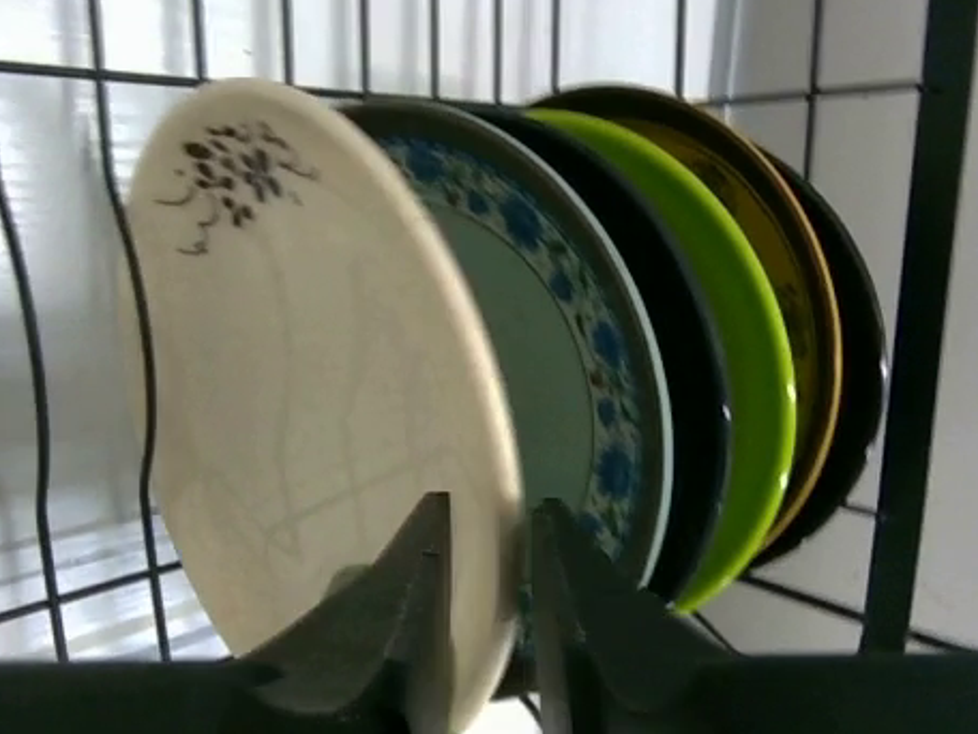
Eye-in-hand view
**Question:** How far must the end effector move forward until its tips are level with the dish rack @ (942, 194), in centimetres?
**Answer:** 12.0cm.

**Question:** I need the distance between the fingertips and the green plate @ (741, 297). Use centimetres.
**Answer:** 8.4cm.

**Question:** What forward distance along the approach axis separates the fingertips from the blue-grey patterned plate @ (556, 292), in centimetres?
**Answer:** 5.4cm.

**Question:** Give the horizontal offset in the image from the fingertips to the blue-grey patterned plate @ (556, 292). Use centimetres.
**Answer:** 1.4cm right.

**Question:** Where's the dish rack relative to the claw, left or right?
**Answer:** Right.

